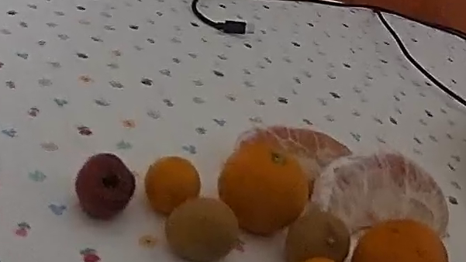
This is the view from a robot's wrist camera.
Input: A vertical partition drawn in the image halfway between the dark red fruit @ (105, 186) and the kiwi splits the picture in two. Which part holds the kiwi: right or left?
Output: right
Input: If the wrist camera rolled 180 degrees about its lens axis, on which side of the kiwi would the dark red fruit @ (105, 186) appear, left or right?
Output: right
Input: If you slide a sheet of paper down over the printed photo from its top edge, which of the kiwi or the dark red fruit @ (105, 186) gets hidden first?
Output: the dark red fruit
